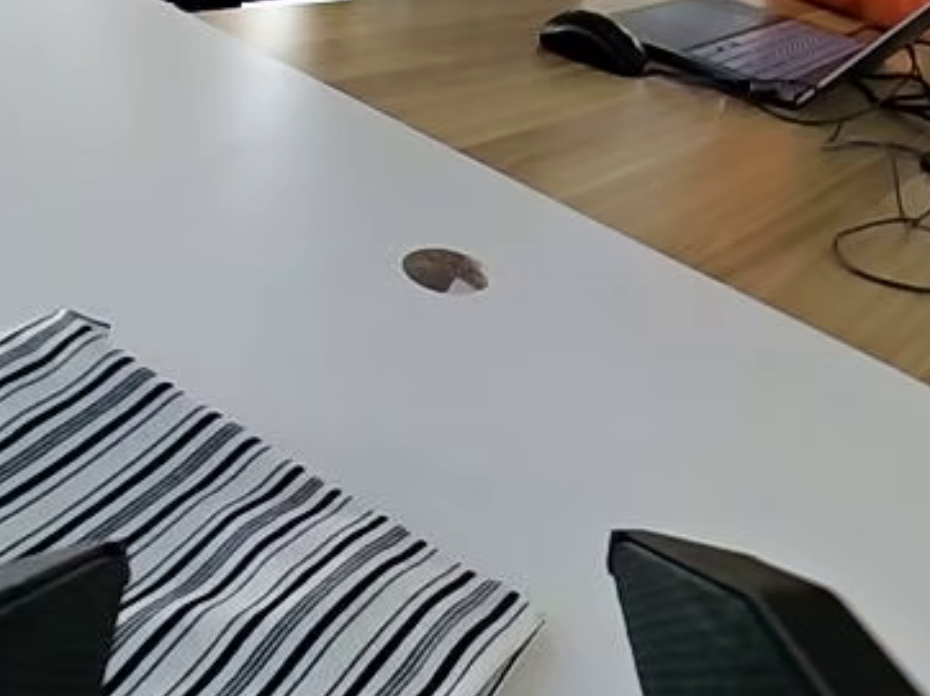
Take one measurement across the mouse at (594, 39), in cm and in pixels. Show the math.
Actual span: about 9.1 cm
Endpoints: (548, 22), (645, 58)
Apparent span = sqrt((645 - 548)^2 + (58 - 22)^2) = 103 px
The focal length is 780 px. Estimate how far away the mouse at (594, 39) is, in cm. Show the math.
Depth = focal length * actual span / apparent span = 780 * 9.1 / 103 = 68.9 cm
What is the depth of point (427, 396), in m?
0.320
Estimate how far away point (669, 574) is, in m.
0.086
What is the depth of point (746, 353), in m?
0.366
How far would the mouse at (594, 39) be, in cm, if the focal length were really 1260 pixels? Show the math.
Depth = focal length * actual span / apparent span = 1260 * 9.1 / 103 = 111.3 cm
